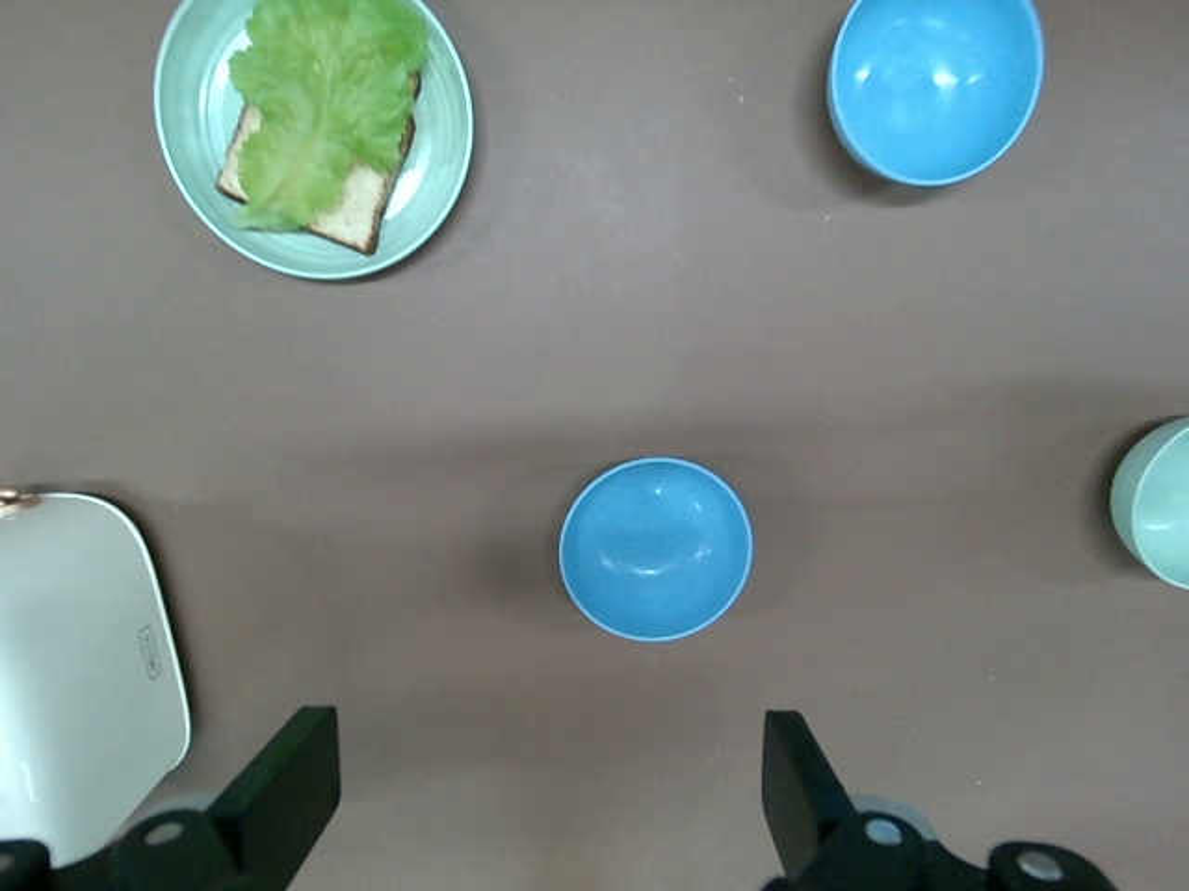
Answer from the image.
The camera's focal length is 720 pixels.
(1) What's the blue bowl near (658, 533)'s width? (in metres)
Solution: about 0.134 m
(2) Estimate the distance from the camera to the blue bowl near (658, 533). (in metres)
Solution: about 0.539 m
